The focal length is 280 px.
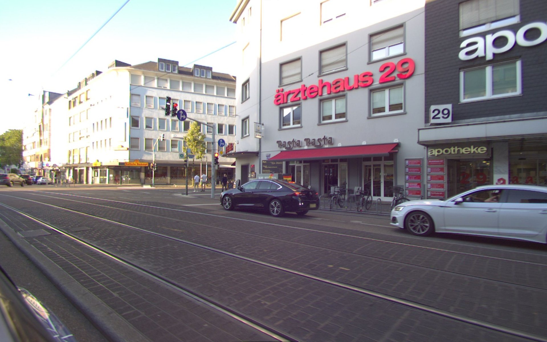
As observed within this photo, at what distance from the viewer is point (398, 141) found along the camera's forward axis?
15060mm

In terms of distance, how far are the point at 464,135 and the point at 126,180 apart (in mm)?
47446

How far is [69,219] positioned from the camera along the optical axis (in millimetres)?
9140

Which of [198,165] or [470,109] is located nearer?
[470,109]

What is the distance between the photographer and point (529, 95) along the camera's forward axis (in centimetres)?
1169

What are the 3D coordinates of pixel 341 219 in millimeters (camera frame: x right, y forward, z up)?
(2782, 10915, -1838)

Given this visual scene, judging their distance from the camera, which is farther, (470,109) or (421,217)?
(470,109)

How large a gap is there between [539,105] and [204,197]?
62.8ft

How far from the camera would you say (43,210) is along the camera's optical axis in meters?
11.7

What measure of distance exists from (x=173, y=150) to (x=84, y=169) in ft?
58.8

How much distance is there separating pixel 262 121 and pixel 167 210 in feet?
37.7

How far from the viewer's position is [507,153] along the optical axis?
1215cm

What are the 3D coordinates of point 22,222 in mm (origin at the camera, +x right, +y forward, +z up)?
(-7372, 8506, -1536)

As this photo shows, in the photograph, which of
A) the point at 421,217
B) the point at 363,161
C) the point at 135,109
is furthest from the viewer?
the point at 135,109

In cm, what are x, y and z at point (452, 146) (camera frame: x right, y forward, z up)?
(867, 1343, 109)

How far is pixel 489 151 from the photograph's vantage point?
12561 mm

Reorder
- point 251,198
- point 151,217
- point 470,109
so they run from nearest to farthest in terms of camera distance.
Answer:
point 151,217, point 251,198, point 470,109

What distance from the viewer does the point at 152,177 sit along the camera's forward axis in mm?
46658

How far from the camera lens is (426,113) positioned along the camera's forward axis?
14183 millimetres

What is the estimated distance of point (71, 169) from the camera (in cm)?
5390

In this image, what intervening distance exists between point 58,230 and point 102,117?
42427mm

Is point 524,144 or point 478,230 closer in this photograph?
point 478,230

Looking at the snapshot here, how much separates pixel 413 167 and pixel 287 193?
7953 millimetres
